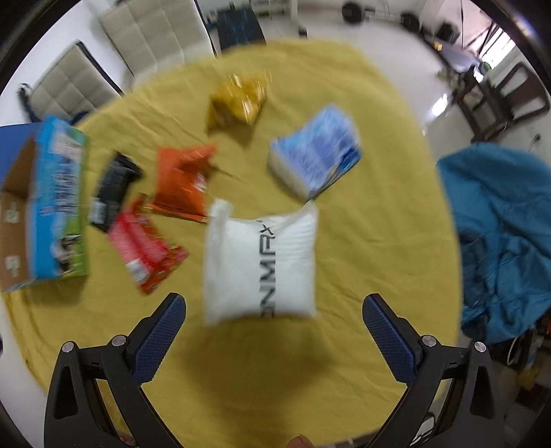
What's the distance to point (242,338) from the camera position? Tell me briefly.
Roughly 212 millimeters.

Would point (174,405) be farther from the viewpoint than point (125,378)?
Yep

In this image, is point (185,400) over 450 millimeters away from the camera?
Nope

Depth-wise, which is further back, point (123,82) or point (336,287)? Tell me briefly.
Point (123,82), by depth.

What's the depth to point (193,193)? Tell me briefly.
Maybe 211 millimeters.

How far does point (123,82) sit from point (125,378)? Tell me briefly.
Close to 1113 millimeters.

